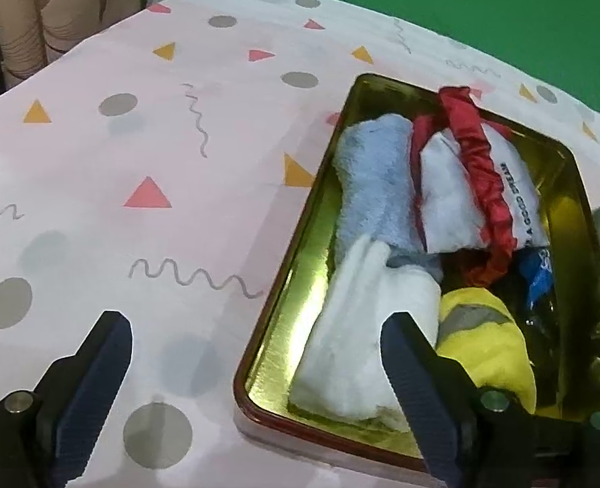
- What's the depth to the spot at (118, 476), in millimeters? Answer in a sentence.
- Along the camera's viewing axis, the spot at (118, 476) is 147 mm out.
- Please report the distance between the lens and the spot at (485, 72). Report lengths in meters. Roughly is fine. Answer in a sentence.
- From the lens, the spot at (485, 72) is about 0.40 m away.
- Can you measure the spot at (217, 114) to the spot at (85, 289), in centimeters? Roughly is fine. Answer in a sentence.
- The vector from the spot at (217, 114) to the spot at (85, 289) has a length of 16 cm.
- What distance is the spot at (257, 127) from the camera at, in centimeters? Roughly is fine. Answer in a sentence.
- Along the camera's viewing axis, the spot at (257, 127) is 29 cm out.
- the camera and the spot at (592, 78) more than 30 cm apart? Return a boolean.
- true
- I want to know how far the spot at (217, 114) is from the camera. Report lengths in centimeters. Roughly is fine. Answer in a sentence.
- Seen from the camera, the spot at (217, 114) lies at a depth of 29 cm.
